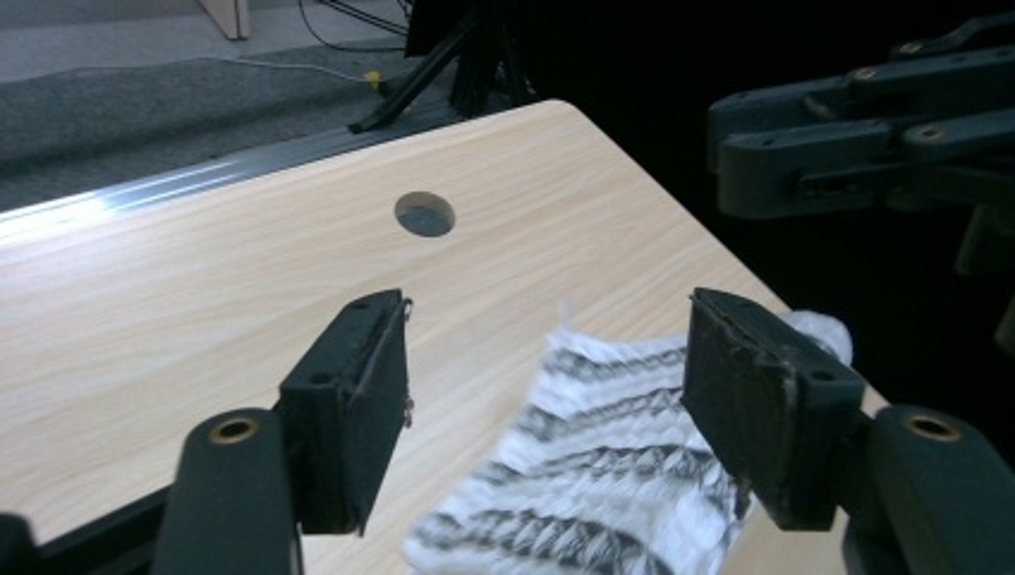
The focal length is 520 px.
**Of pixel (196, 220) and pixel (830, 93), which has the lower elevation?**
pixel (196, 220)

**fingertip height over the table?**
around 21.8 cm

